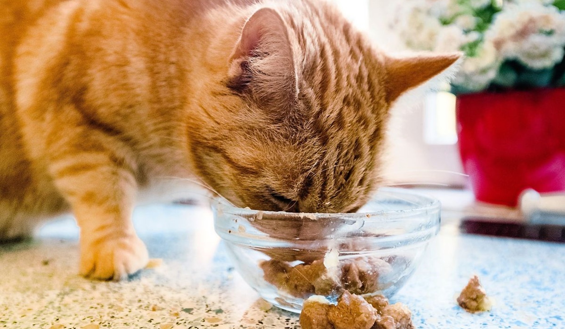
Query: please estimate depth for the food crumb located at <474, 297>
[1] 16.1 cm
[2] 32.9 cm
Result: [2]
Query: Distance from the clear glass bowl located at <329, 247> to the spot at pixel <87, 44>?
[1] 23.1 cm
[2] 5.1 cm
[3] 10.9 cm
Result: [1]
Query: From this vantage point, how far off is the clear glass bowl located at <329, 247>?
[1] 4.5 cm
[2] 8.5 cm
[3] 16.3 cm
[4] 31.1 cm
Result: [4]
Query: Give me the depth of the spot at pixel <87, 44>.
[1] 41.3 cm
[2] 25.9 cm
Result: [1]
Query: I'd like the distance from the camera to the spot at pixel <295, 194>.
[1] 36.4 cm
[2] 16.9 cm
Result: [1]
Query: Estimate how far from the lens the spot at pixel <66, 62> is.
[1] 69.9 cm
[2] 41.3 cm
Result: [2]
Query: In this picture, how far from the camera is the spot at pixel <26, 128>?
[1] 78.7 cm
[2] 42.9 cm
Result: [2]
